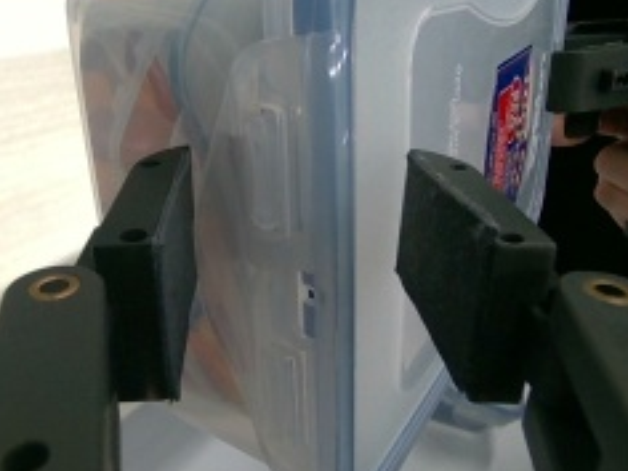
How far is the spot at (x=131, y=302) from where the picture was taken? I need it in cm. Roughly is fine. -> 8 centimeters
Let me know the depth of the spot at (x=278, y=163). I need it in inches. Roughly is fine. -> 4 inches
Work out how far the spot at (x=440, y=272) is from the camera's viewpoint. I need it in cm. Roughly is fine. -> 10 centimeters
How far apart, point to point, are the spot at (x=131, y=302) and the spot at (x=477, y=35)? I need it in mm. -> 152 millimeters
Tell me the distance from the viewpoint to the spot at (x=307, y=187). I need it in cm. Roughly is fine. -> 11 centimeters
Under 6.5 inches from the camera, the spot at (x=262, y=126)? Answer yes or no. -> yes
